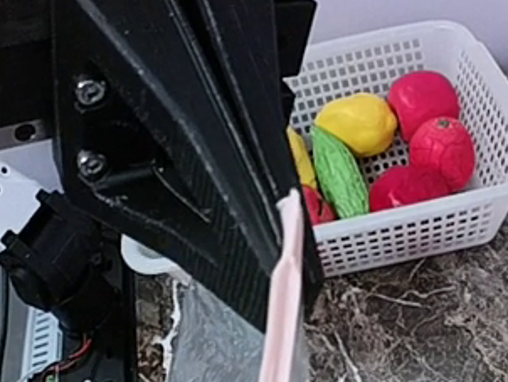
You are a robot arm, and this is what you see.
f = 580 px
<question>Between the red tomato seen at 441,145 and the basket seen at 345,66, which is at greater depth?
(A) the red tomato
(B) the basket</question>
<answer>(B)</answer>
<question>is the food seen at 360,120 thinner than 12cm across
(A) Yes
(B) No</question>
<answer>(A)</answer>
